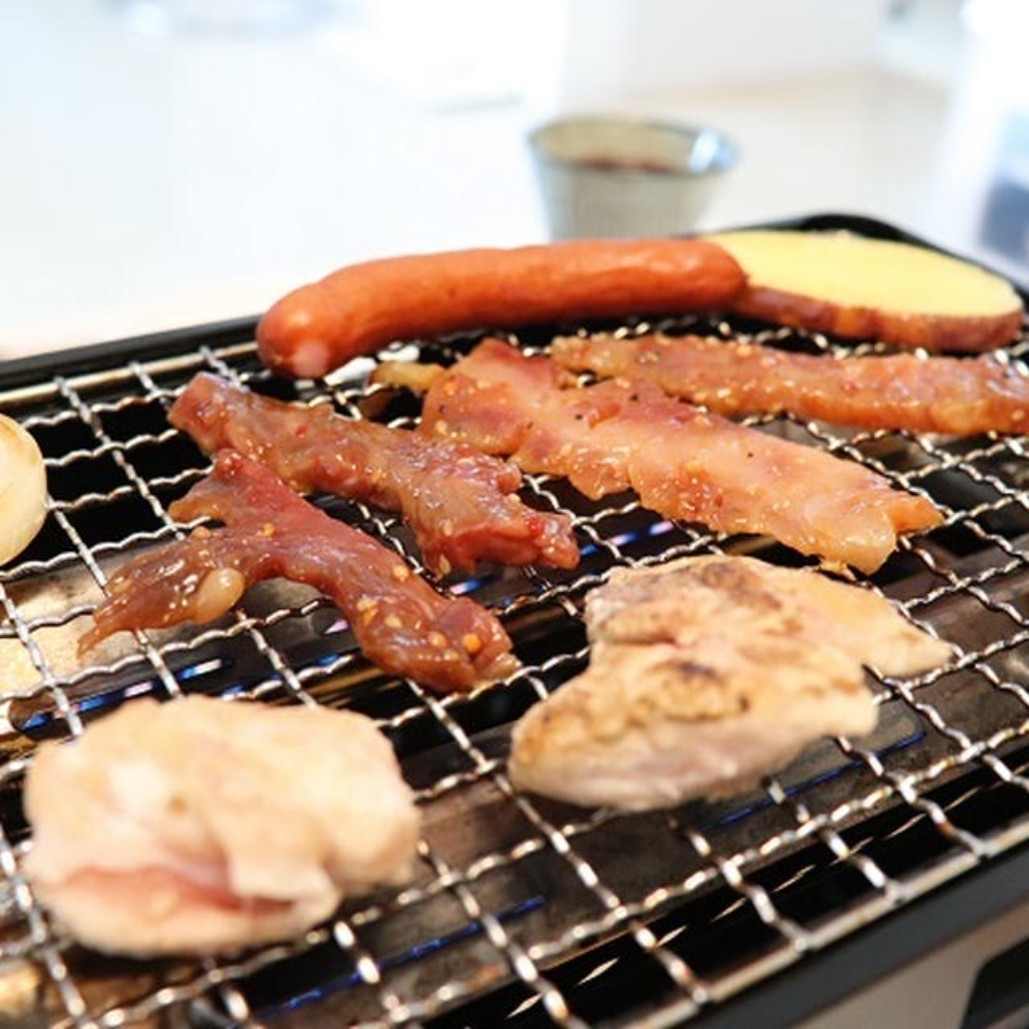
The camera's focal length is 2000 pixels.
Q1. Compute the depth of the grilled sausage in camera coordinates. I need it in cm. Answer in JSON.
A1. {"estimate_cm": 41.7}

Q2. Is the chicken piece at pixel 709,682 nearer than 20 cm to the camera or not? Answer in JSON.
A2. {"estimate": false}

Q3. Need depth of the thin sliced pork at pixel 671,455 from the camera. I need it in cm. Answer in JSON.
A3. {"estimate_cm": 37.8}

Q4. depth of the point at 920,428
I need it in cm. Answer in JSON.
A4. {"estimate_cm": 40.1}

Q5. Is it the point at 553,291 or the point at 626,825 that's farther from the camera? Answer in JSON.
A5. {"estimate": "point at 553,291"}

Q6. the depth at the sliced sweet potato (cm)? Answer in JSON.
A6. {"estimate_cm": 44.0}

Q7. I want to know how far the point at 881,632 is from the camera. I need it in cm. Answer in JSON.
A7. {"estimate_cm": 32.2}

